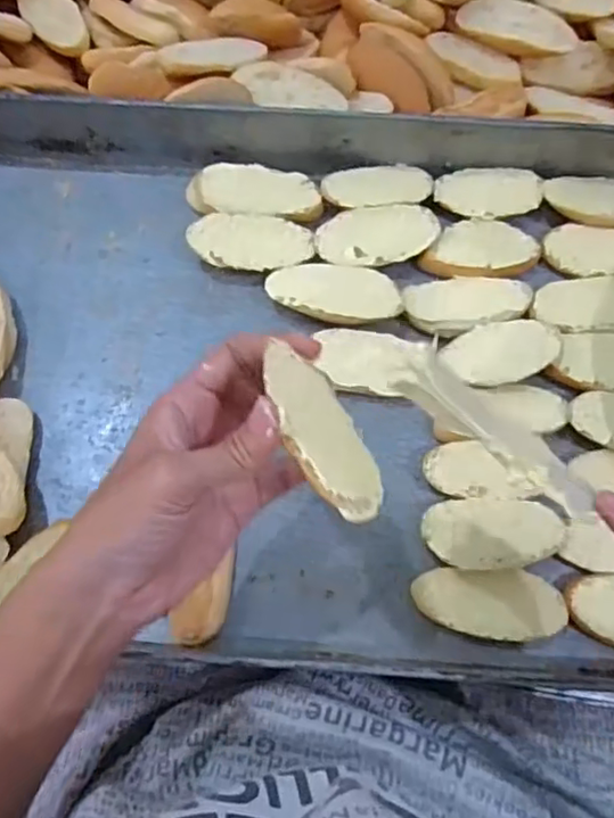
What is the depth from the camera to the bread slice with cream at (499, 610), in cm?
41.9
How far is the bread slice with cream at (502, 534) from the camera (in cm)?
43.2
